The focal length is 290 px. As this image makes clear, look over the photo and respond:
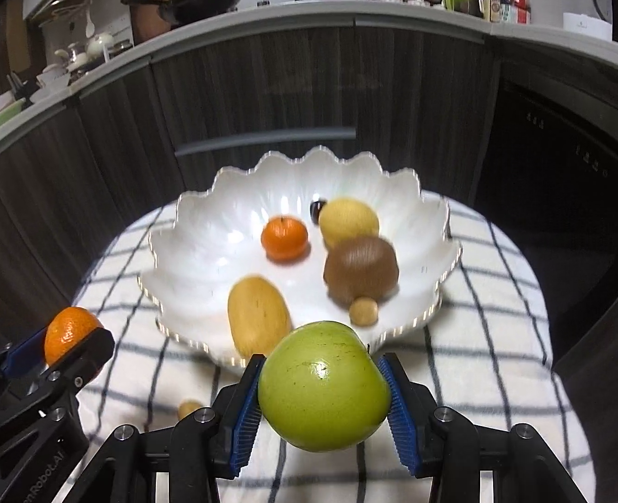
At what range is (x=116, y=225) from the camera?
102.5 cm

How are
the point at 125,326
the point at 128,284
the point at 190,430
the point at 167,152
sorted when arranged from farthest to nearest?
the point at 167,152 → the point at 128,284 → the point at 125,326 → the point at 190,430

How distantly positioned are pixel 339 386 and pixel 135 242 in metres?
0.403

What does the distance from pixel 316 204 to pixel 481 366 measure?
0.240 m

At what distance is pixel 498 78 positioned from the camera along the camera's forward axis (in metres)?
0.551

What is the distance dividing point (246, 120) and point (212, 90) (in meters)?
0.147

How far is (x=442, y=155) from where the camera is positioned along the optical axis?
0.783 metres

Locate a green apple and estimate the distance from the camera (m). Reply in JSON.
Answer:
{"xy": [324, 392], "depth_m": 0.076}

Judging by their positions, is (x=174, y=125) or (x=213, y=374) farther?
(x=174, y=125)

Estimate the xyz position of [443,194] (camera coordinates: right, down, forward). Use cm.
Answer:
(44.7, -20.1, 87.6)

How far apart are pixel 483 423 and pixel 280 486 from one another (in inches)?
6.21

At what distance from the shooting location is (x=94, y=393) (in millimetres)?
196

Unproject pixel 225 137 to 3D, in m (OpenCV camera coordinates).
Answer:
(-0.262, -0.361, 0.819)

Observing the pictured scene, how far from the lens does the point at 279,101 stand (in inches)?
28.92

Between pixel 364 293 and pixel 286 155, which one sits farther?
pixel 286 155

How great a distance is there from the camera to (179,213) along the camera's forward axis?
294 millimetres

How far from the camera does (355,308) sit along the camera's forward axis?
0.222m

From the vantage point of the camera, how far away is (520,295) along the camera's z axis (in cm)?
24.0
